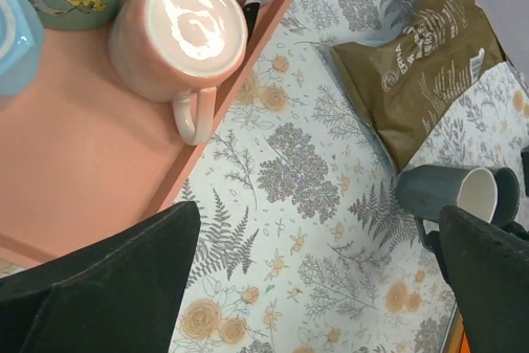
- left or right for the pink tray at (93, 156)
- left
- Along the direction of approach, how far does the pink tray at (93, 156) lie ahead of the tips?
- 13.2 cm
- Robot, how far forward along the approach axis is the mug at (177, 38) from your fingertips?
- 16.0 cm
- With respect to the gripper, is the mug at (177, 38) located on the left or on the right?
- left
